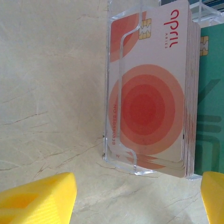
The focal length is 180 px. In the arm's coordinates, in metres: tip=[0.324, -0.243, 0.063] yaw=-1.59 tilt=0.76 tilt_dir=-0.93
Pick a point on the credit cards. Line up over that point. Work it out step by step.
Credit cards: pixel (149, 93)
Spot straight below the gripper: (100, 162)
Gap right in the image ≈ 0.013 m
Gap up in the image ≈ 0.046 m
Image right, in the arm's axes = (cos(yaw), sin(yaw)) = (cos(-1.59), sin(-1.59)) = (-0.019, -1.000)
Image up, in the arm's axes = (-sin(yaw), cos(yaw)) = (1.000, -0.019)
Move = gap right · image right + gap up · image up = 0.013 · (-0.019, -1.000) + 0.046 · (1.000, -0.019) = (0.046, -0.014) m
Goal = tip + move = (0.324, -0.243) + (0.046, -0.014) = (0.370, -0.257) m
Length of the move = √(0.046² + (-0.014)²) = 0.048 m
Lined up to begin with (within 0.02 m)? 0.048 ≥ 0.02, so no
